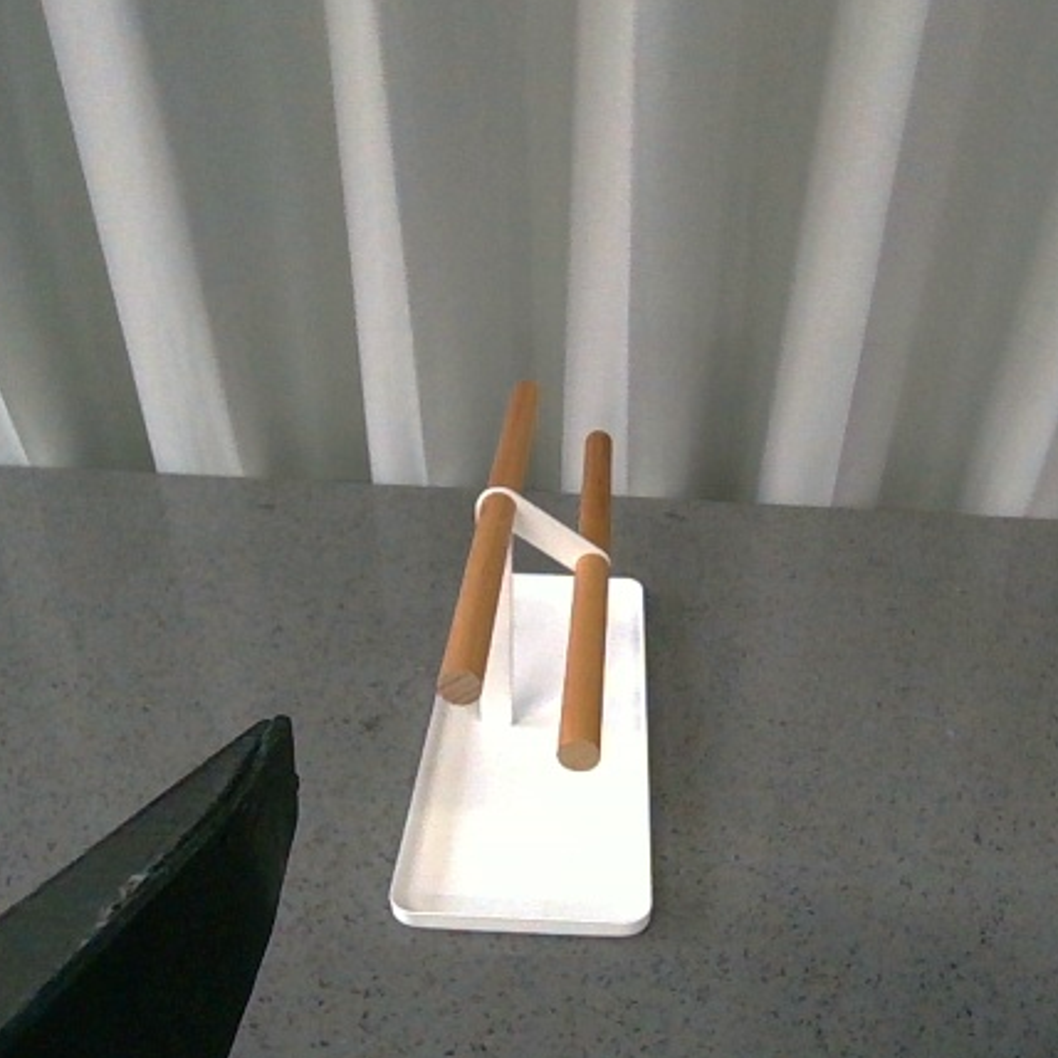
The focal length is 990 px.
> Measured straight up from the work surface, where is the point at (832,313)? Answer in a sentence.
Measured up from the work surface, the point at (832,313) is at 0.148 metres.
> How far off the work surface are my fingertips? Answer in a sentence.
To bring its tips level with the work surface, the hand must descend 0.273 metres.
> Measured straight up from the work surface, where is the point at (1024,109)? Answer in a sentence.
Relative to the work surface, the height of the point at (1024,109) is 0.273 metres.
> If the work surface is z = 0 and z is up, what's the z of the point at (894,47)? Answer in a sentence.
Relative to the work surface, the height of the point at (894,47) is 0.304 metres.
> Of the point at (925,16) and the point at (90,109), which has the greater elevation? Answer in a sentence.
Of the point at (925,16) and the point at (90,109), the point at (925,16) is higher.
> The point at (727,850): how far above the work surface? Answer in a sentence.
Relative to the work surface, the height of the point at (727,850) is 0.000 metres.
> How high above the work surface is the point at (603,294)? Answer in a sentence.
Measured up from the work surface, the point at (603,294) is at 0.151 metres.
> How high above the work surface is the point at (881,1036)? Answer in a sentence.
Measured up from the work surface, the point at (881,1036) is at 0.000 metres.
